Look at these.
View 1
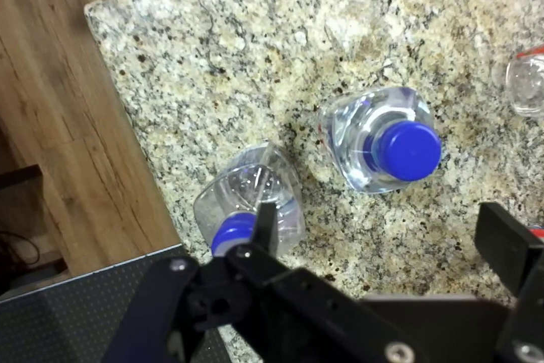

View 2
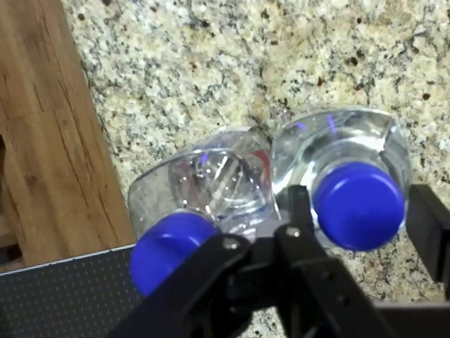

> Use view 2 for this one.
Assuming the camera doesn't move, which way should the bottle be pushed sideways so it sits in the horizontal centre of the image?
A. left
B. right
A.
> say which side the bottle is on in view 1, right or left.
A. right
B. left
A.
